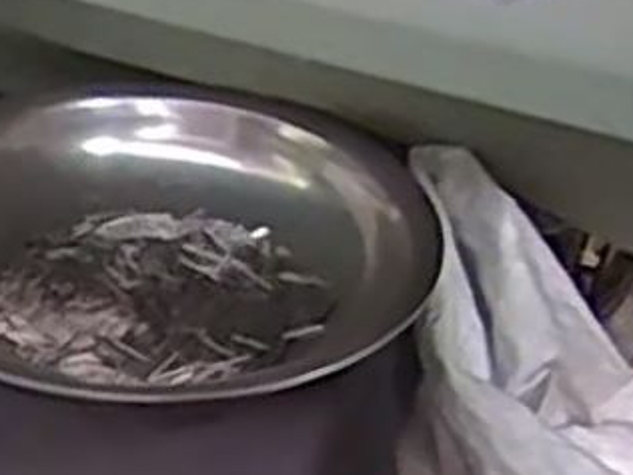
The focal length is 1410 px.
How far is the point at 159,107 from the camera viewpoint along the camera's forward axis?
74.3 centimetres

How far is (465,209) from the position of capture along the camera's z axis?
0.728 meters

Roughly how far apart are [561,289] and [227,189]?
0.581ft

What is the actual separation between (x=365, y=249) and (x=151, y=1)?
0.169 meters

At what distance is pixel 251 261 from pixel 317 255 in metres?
0.035

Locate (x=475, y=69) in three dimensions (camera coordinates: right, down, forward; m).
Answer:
(0.058, -0.062, 0.527)

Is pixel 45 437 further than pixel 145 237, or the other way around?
pixel 145 237

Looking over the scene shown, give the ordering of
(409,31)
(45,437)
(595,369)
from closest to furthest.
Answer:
(409,31)
(45,437)
(595,369)

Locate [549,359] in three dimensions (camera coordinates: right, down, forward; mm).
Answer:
(118, 62, 727)

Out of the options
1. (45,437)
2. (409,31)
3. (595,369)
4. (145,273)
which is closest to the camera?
(409,31)

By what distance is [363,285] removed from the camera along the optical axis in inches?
25.75

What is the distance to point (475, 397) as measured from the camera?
0.681 m

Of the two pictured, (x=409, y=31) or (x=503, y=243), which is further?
(x=503, y=243)

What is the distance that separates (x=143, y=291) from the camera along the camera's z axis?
0.673 m

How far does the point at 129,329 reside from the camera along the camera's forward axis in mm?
649

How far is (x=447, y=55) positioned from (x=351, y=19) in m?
0.040

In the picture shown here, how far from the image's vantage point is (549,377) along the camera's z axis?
0.743 metres

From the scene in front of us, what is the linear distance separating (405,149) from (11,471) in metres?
0.302

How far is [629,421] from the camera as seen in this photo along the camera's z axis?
2.595 feet

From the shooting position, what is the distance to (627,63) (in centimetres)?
52.4

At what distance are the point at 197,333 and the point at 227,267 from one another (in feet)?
0.167

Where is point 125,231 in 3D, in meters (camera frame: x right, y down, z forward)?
(-0.098, -0.003, 0.713)
